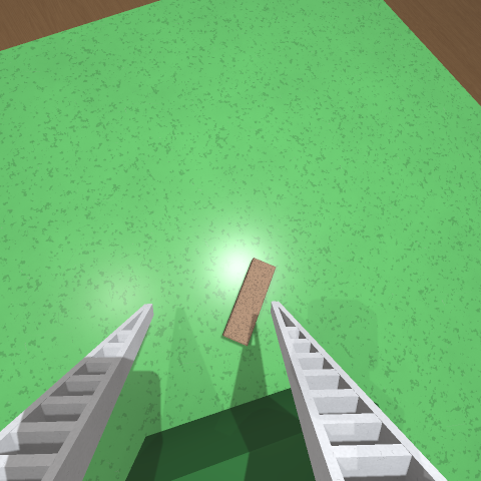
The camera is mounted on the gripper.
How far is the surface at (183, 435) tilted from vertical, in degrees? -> About 0°.
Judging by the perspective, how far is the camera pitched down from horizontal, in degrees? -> About 73°.
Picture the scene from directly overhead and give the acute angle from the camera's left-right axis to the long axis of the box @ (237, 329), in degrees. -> About 68°.
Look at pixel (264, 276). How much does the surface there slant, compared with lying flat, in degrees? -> About 0°.
